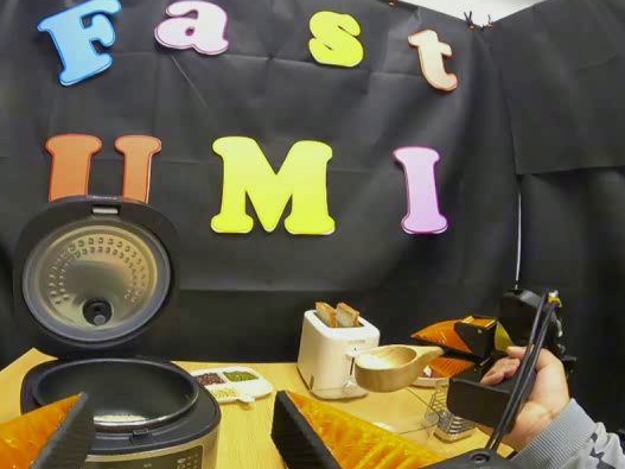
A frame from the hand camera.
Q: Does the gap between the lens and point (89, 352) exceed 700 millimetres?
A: No
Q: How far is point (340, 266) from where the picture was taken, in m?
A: 0.997 metres
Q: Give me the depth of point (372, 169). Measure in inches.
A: 40.8 inches
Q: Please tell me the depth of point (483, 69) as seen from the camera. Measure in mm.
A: 1108 millimetres
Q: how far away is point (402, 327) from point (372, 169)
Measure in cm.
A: 49.1 centimetres
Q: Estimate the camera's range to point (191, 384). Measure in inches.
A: 15.0 inches
